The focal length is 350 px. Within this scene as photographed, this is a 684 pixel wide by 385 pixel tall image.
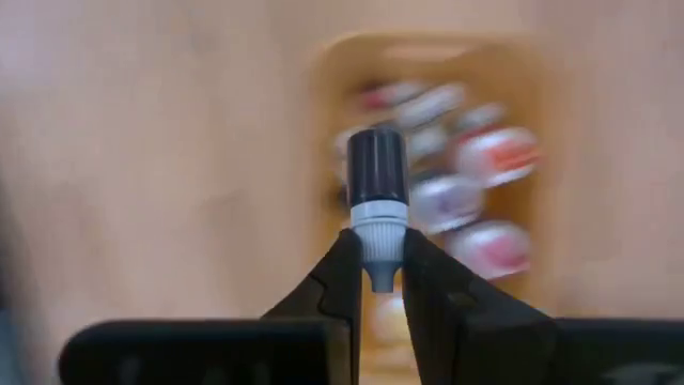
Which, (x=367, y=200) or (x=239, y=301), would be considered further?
(x=239, y=301)

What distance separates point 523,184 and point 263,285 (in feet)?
0.737

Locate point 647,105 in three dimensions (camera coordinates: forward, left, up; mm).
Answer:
(253, -223, 65)

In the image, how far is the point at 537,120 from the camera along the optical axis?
0.855 ft

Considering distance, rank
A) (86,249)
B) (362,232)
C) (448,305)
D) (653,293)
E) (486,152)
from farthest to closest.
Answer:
(86,249), (653,293), (486,152), (362,232), (448,305)

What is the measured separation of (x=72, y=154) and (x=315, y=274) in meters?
0.329

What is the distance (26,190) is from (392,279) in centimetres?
36.8

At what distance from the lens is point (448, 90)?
256 millimetres

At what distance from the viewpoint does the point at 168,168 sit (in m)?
0.295

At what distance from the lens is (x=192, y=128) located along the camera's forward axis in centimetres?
28.9

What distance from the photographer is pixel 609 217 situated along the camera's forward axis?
0.264m

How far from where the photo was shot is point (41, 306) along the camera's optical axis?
1.061 ft

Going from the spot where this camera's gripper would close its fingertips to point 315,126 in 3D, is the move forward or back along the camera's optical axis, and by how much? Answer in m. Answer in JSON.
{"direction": "forward", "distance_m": 0.169}

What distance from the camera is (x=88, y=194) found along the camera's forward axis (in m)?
0.305

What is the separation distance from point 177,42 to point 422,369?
0.301 metres

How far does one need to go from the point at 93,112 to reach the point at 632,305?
1.533 ft

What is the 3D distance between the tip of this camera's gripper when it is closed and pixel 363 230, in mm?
12

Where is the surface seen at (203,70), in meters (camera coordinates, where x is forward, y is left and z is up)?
(0.282, 0.113, 0.100)

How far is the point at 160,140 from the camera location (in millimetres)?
293

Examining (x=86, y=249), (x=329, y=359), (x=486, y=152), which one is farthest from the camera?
(x=86, y=249)

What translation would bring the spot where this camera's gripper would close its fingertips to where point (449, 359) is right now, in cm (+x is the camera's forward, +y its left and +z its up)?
(-4.3, -1.0, -1.3)

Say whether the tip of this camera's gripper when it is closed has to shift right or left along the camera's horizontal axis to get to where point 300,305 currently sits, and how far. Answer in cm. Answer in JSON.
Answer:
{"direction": "left", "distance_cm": 1.8}

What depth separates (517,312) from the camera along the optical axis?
6.1cm

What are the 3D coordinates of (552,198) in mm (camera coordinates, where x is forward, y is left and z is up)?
(267, -161, -4)

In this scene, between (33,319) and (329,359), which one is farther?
(33,319)

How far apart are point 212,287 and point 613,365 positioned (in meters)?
0.309

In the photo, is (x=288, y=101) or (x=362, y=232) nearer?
(x=362, y=232)
